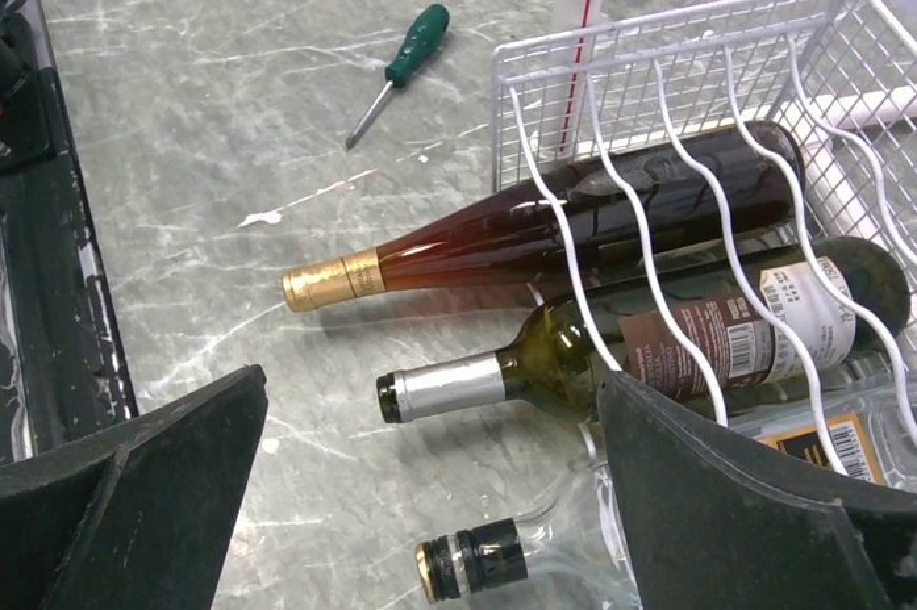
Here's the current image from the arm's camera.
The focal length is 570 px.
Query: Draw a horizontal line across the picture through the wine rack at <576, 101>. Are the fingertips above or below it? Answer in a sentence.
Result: The fingertips appear below the wine rack at <576, 101> in the picture.
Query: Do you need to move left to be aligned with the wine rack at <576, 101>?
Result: no
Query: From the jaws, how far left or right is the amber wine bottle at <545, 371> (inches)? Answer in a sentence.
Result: In the left-right direction, the amber wine bottle at <545, 371> is displaced from the claw by 2.2 in to the right.
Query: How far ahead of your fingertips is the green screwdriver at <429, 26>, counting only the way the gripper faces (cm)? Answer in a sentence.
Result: In the gripper's forward direction, the gap from the tips to the green screwdriver at <429, 26> measures 42.0 cm.
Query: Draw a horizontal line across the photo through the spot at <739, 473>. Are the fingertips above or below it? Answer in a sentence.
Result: In the photo, the fingertips are above the spot at <739, 473>.
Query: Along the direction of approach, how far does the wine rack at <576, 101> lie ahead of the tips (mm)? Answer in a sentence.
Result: In the pointing direction, the distance still to close between the jaws and the wine rack at <576, 101> is 236 mm.
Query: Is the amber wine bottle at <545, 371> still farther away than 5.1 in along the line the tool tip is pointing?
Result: no
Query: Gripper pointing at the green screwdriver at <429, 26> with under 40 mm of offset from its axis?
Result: no
